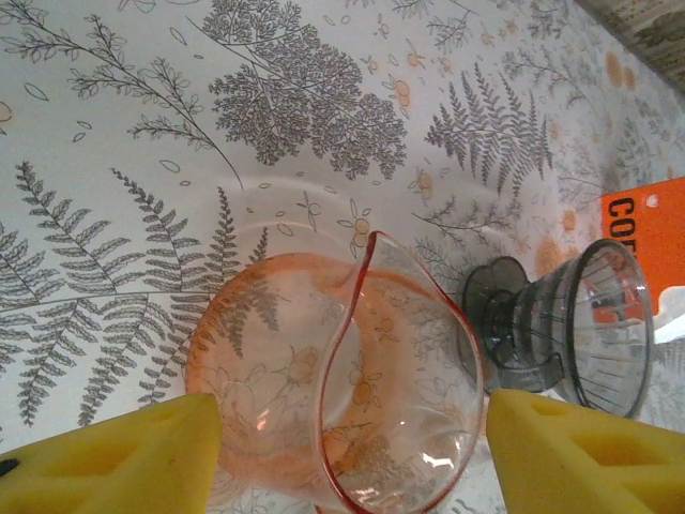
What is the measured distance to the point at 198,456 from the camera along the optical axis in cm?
8.2

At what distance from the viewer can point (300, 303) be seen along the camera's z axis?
0.687 feet

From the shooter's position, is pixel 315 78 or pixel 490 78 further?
pixel 490 78

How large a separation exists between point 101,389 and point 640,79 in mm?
620

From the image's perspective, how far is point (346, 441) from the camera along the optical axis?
219mm

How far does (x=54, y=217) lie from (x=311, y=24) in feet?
0.530

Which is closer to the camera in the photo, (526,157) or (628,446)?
(628,446)

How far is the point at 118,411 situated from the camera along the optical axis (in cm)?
16.1

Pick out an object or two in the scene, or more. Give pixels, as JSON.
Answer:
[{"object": "pink-tinted glass carafe", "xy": [268, 364]}]

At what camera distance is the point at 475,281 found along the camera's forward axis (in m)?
0.275

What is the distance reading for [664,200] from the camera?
1.181 ft

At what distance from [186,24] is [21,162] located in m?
0.092

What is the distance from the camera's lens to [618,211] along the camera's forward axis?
1.298 ft

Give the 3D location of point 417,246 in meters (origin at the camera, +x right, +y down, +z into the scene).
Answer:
(0.045, -0.007, 0.261)

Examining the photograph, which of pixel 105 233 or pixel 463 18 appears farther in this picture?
pixel 463 18

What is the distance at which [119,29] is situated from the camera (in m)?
0.171

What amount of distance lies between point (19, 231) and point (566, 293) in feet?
0.784

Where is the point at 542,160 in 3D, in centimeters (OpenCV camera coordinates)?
(16.7, -8.3, 35.3)
